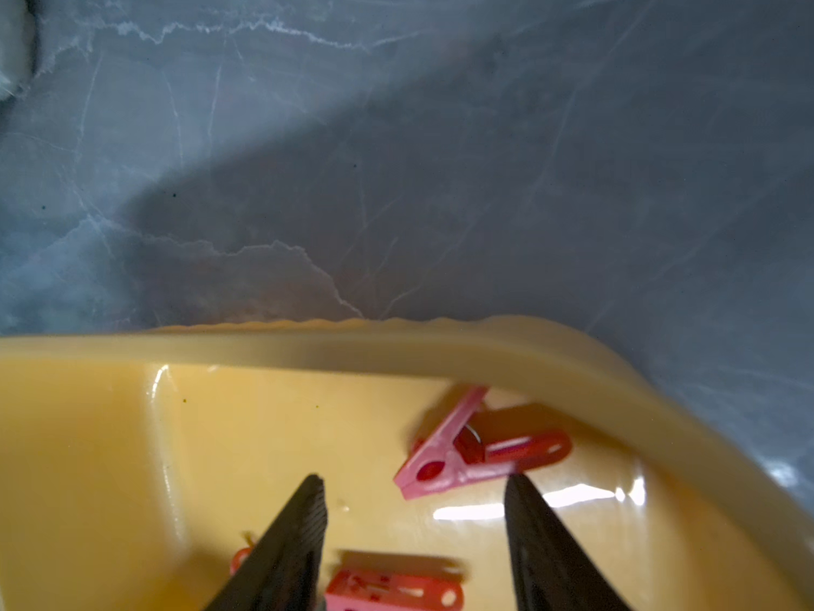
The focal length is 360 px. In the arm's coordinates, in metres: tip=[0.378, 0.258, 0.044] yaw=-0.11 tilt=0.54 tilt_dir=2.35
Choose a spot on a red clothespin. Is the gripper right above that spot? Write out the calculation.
Red clothespin: at (451, 461)
Spot straight below the gripper: (436, 449)
Offset right in the picture ≈ 0.005 m
Offset up in the picture ≈ -0.002 m
Picture right, in the arm's axes = (cos(yaw), sin(yaw)) = (cos(-0.11), sin(-0.11)) = (0.994, -0.110)
Picture up, in the arm's axes = (-sin(yaw), cos(yaw)) = (0.110, 0.994)
Move = offset right × picture right + offset up × picture up = 0.005 × (0.994, -0.110) + (-0.002) × (0.110, 0.994) = (0.005, -0.003) m
Goal = tip + move = (0.378, 0.258) + (0.005, -0.003) = (0.383, 0.255) m
Distance to move = √(0.005² + (-0.003)²) = 0.006 m
Lined up (within 0.02 m)? 0.006 < 0.02, so yes
